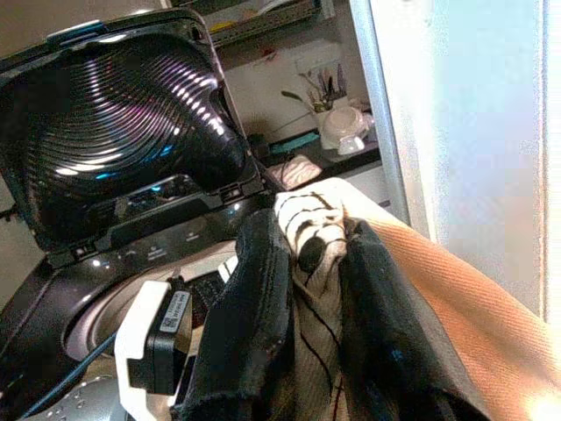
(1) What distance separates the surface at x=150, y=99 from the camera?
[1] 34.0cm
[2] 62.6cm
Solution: 2
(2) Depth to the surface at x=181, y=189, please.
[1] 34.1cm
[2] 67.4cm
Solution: 2
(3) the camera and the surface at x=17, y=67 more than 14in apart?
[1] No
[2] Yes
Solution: 2
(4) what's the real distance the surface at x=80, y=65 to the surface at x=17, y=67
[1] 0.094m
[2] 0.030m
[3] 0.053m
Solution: 1
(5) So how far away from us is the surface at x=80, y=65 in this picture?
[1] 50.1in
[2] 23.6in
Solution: 2
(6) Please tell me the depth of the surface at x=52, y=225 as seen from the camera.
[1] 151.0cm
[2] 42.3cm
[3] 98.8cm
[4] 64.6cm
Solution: 4
